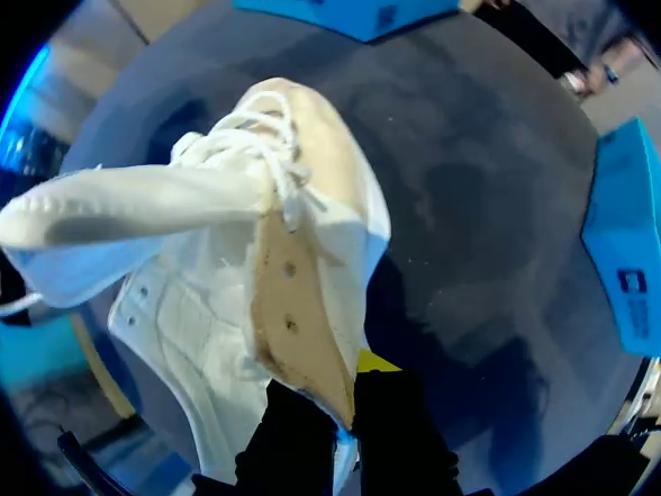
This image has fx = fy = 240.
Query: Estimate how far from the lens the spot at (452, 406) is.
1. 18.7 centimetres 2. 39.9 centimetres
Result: 1.
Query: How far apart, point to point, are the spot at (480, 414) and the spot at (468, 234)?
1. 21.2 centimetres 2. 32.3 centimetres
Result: 1.
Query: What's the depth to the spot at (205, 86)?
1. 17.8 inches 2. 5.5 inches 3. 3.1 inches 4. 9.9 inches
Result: 4.
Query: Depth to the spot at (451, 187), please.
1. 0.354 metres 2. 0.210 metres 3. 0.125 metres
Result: 2.
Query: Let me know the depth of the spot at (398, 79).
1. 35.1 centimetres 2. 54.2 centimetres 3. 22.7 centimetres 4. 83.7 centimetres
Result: 3.
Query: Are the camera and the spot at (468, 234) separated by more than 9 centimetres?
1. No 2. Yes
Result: 2.
